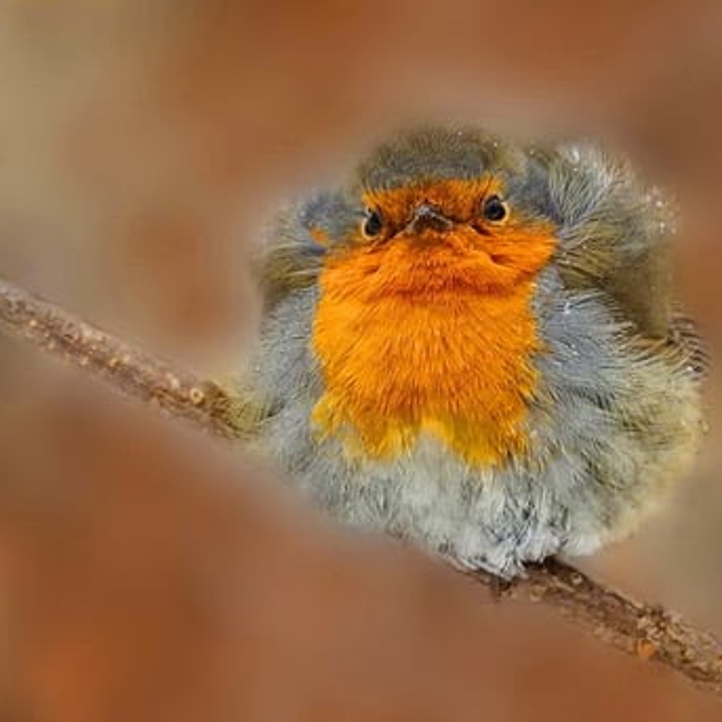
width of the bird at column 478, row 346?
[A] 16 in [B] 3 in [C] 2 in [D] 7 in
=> [B] 3 in
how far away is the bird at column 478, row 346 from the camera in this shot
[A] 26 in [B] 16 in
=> [B] 16 in
